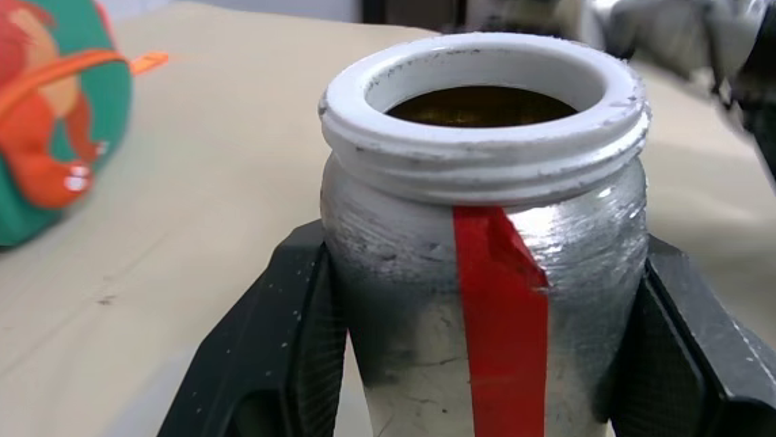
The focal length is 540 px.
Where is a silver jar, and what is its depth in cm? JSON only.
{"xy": [487, 243], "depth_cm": 6.0}
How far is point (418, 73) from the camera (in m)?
0.082
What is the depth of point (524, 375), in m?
0.067
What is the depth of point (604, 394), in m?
0.075
